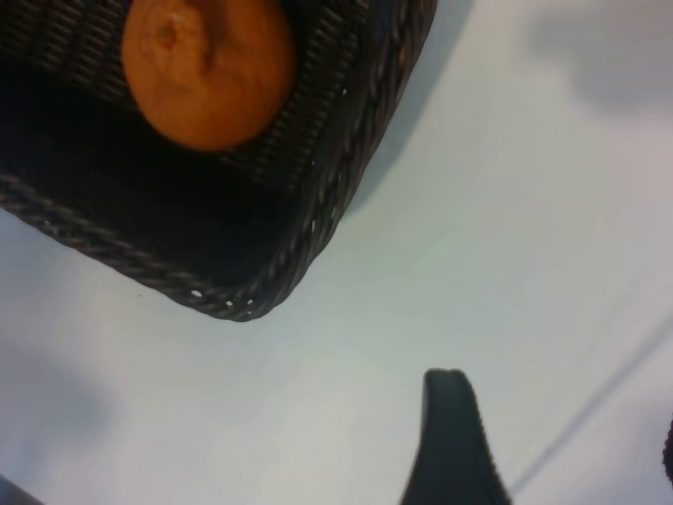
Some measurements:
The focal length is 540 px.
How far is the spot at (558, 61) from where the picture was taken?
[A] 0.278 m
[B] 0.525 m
A
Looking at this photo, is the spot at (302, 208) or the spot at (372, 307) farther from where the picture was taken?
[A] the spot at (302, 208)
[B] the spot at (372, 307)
B
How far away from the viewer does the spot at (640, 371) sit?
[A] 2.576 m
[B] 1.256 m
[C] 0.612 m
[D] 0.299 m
D
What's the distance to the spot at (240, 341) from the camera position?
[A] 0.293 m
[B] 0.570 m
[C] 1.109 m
A
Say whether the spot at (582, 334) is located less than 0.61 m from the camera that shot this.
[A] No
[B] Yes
B
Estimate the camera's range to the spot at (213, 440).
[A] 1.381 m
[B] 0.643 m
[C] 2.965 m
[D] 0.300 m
D
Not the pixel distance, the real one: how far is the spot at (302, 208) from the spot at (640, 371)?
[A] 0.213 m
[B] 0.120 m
A
